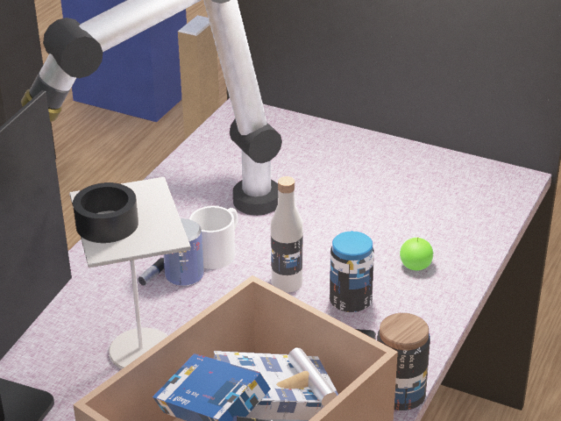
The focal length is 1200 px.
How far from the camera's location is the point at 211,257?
2288mm

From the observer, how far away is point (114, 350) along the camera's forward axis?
82.84 inches

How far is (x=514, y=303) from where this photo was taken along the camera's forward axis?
9.167 feet

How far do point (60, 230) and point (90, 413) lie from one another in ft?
1.38

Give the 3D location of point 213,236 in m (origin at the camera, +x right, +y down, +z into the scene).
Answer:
(-0.127, 0.049, 2.259)

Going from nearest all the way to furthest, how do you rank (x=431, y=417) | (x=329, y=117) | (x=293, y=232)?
(x=293, y=232) < (x=329, y=117) < (x=431, y=417)

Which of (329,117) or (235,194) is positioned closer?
(235,194)

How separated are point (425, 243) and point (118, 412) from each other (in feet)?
2.37

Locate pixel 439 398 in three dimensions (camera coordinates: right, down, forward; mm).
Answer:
(398, 471, 2998)

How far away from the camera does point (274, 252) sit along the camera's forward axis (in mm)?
2202

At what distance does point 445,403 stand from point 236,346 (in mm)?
1093

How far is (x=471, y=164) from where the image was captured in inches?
102.25

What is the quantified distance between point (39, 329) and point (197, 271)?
0.31m

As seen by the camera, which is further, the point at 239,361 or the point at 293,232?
the point at 293,232

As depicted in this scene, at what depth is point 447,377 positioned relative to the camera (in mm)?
3014

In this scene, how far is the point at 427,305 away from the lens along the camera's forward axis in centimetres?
220.9

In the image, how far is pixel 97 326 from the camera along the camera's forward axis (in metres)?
2.17
